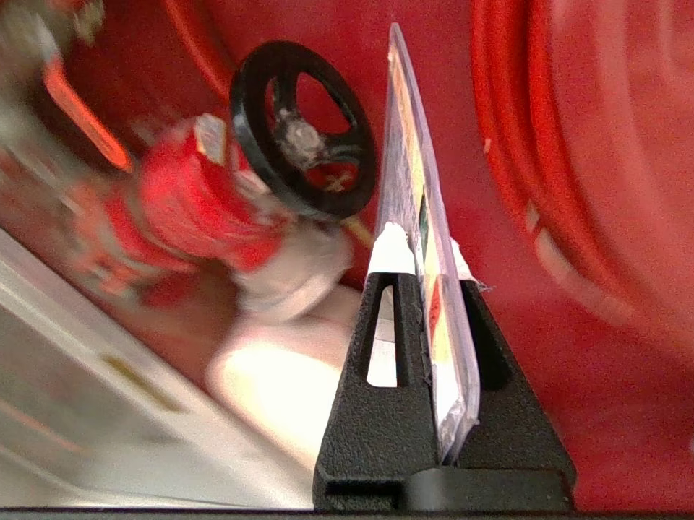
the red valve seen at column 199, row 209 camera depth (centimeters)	31
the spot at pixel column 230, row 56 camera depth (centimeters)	36
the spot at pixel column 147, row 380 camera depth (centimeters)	44
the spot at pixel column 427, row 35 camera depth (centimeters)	30
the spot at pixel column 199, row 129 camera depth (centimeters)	30
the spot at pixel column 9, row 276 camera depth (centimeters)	39
